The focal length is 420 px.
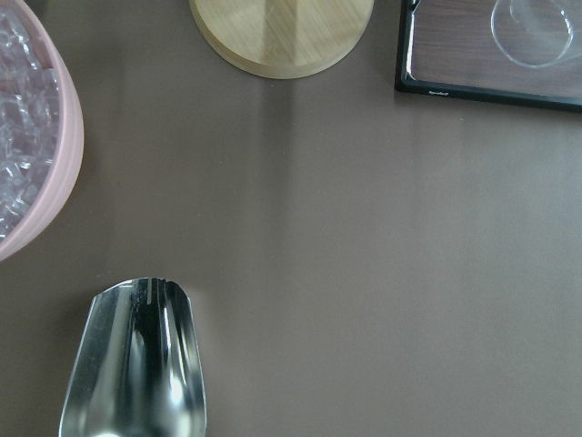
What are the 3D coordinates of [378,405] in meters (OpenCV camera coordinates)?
(0.067, 0.145, 0.323)

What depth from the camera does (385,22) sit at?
1.134 ft

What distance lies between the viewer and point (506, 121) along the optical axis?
0.344 meters

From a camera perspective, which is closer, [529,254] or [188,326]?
[188,326]

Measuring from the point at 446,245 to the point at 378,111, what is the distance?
12.0cm

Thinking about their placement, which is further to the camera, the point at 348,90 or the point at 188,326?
the point at 348,90

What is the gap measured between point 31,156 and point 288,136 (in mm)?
181

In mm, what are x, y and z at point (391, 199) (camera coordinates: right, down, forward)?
(79, -14, 336)

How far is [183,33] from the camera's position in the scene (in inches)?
13.29

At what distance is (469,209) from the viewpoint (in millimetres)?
338

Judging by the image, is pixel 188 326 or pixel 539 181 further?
pixel 539 181

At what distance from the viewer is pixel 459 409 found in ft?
1.067

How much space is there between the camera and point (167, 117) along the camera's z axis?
333mm

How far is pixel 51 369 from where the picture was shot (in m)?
0.314

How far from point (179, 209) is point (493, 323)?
0.861 ft

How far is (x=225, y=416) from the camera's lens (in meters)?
0.317

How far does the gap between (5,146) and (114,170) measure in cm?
7.3

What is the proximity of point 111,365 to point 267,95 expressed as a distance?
232 millimetres

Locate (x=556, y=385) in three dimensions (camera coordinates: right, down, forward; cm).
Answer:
(20.8, 13.3, 33.0)

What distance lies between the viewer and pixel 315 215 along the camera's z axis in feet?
1.091

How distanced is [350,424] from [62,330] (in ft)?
0.754
